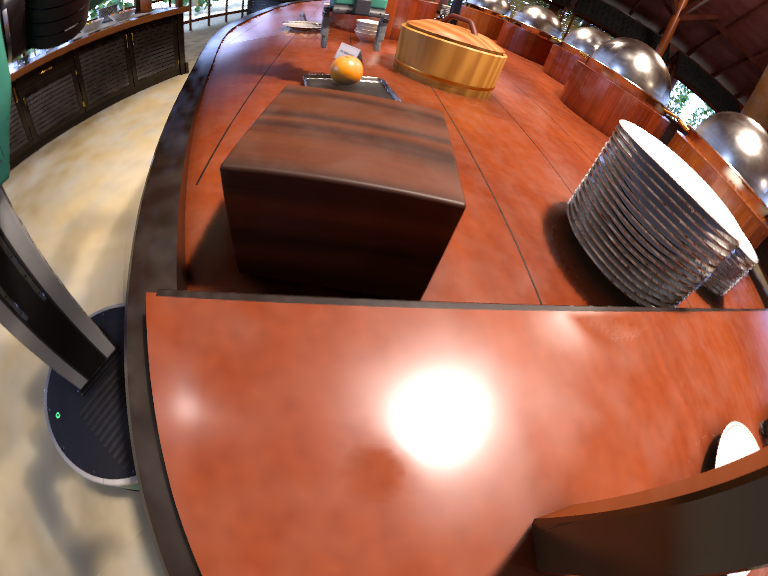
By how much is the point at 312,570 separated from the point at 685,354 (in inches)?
17.91

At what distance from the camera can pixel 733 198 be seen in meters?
0.55

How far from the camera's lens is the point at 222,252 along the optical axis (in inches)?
12.86

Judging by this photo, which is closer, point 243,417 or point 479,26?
point 243,417

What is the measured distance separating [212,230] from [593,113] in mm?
1384

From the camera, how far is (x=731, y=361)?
310 millimetres

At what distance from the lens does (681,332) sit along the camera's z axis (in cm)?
31.4

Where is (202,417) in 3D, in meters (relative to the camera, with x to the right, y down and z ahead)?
(-0.111, 0.079, 0.171)

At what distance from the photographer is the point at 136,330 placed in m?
0.22

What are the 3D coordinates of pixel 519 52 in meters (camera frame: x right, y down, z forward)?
(0.986, -1.713, 1.849)

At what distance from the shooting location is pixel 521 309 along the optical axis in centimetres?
27.5

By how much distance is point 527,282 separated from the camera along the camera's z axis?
39.2cm

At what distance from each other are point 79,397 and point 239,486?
0.95m

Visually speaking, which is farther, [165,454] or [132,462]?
[132,462]

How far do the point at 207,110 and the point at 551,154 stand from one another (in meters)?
0.76

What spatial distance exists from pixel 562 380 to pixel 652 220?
0.28 metres

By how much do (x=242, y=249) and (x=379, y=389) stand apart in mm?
179

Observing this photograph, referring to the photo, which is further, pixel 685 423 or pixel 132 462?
pixel 132 462

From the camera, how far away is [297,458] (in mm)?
171

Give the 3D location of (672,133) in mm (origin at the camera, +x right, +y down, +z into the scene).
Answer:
(7381, -3953, 5543)

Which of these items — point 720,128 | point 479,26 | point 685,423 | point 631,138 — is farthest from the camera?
point 479,26

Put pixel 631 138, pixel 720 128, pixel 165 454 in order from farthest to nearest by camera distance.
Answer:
1. pixel 720 128
2. pixel 631 138
3. pixel 165 454

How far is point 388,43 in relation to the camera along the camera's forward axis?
109.3cm
